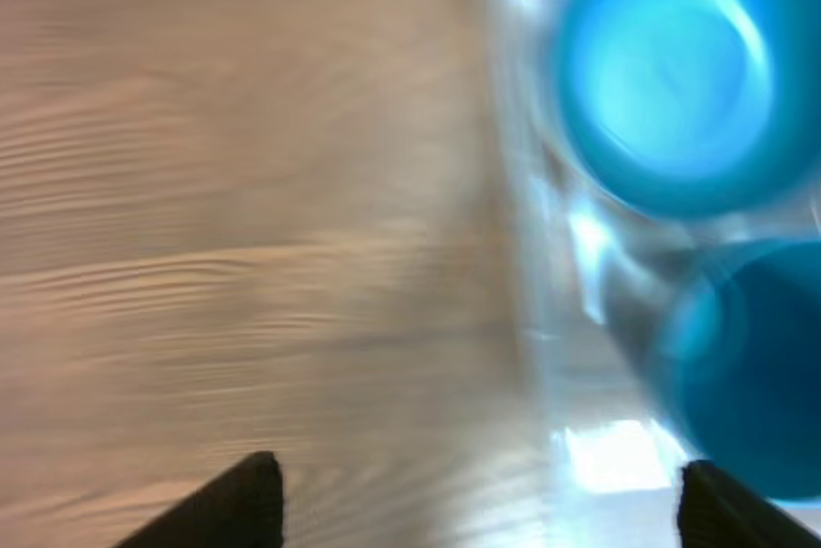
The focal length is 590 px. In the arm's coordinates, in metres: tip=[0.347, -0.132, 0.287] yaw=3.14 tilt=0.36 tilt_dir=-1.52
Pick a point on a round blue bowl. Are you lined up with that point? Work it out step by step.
Round blue bowl: pixel (798, 372)
Where the gripper would land: (494, 282)
Offset right in the image ≈ 0.130 m
Offset up in the image ≈ -0.022 m
Image right, in the arm's axes = (cos(yaw), sin(yaw)) = (cos(3.14), sin(3.14)) = (-1.000, 0.002)
Image up, in the arm's axes = (-sin(yaw), cos(yaw)) = (-0.002, -1.000)
Move = offset right × image right + offset up × image up = 0.130 × (-1.000, 0.002) + (-0.022) × (-0.002, -1.000) = (-0.130, 0.022) m
Goal = tip + move = (0.347, -0.132) + (-0.130, 0.022) = (0.217, -0.110) m
Distance to move = √((-0.130)² + 0.022²) = 0.132 m
Lined up (within 0.02 m)? 0.132 ≥ 0.02, so no
